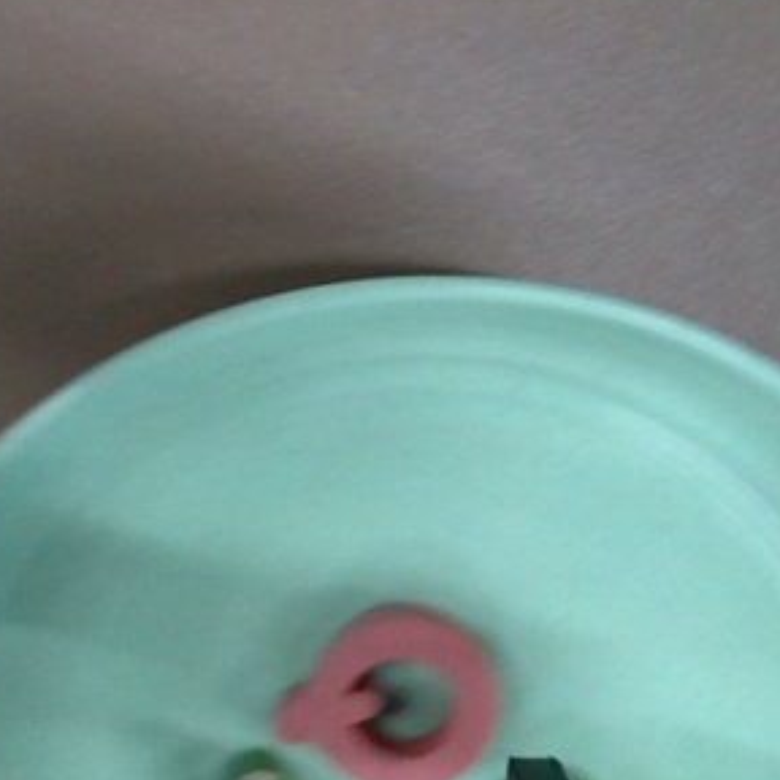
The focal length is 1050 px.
Depth estimate for the red letter, please. Give it in centimeters.
18.5
Before I do anything, I need to know how wide the red letter is. Give it in centimeters.
3.3
